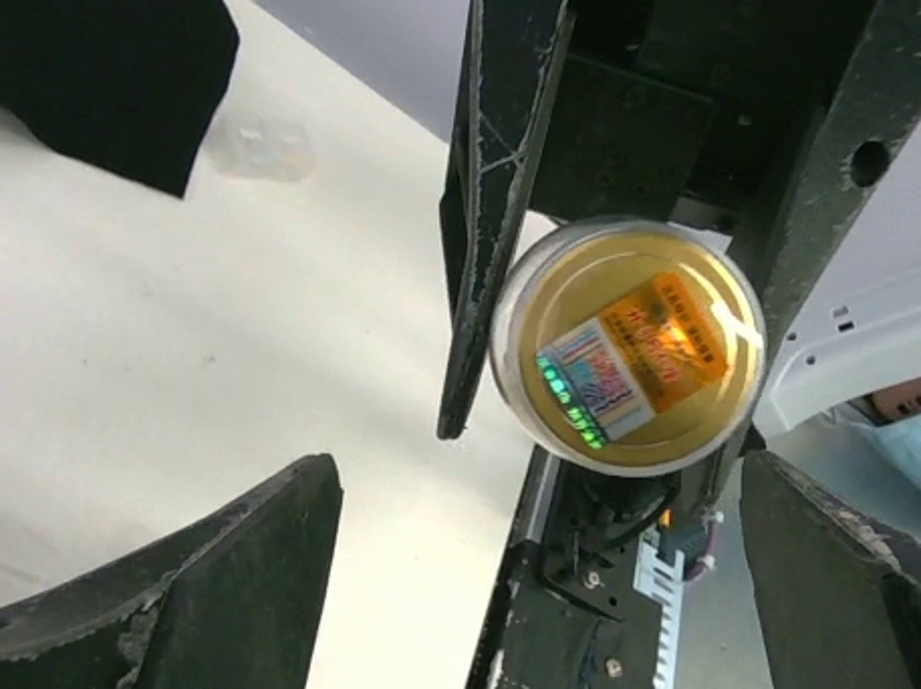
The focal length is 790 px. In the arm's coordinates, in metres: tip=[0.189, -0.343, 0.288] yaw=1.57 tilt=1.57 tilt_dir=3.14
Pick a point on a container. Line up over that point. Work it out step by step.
Container: at (627, 329)
Where the gripper would land: (535, 464)
Error right in the picture ≈ -0.008 m (measured in the arm's xy plane; from this camera angle, the point appears right of the landing spot)
Error up in the picture ≈ -0.001 m
Picture right, in the arm's axes = (cos(yaw), sin(yaw)) = (cos(1.57), sin(1.57)) = (0.001, 1.000)
Picture up, in the arm's axes = (-sin(yaw), cos(yaw)) = (-1.000, 0.001)
Move = error right × picture right + error up × picture up = -0.008 × (0.001, 1.000) + (-0.001) × (-1.000, 0.001) = (0.001, -0.008) m
Goal = tip + move = (0.189, -0.343) + (0.001, -0.008) = (0.190, -0.351) m
Length of the move = √(0.001² + (-0.008)²) = 0.008 m
Lined up before moving (within 0.02 m)? 0.008 < 0.02, so yes
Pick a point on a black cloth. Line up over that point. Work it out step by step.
Black cloth: at (59, 1)
Where the gripper would land: (535, 464)
Error right in the picture ≈ -0.177 m
Error up in the picture ≈ 0.343 m
Picture right, in the arm's axes = (cos(yaw), sin(yaw)) = (cos(1.57), sin(1.57)) = (0.001, 1.000)
Picture up, in the arm's axes = (-sin(yaw), cos(yaw)) = (-1.000, 0.001)
Move = error right × picture right + error up × picture up = -0.177 × (0.001, 1.000) + 0.343 × (-1.000, 0.001) = (-0.343, -0.177) m
Goal = tip + move = (0.189, -0.343) + (-0.343, -0.177) = (-0.154, -0.520) m
Length of the move = √((-0.343)² + (-0.177)²) = 0.386 m
Lined up before moving (within 0.02 m)? 0.386 ≥ 0.02, so no
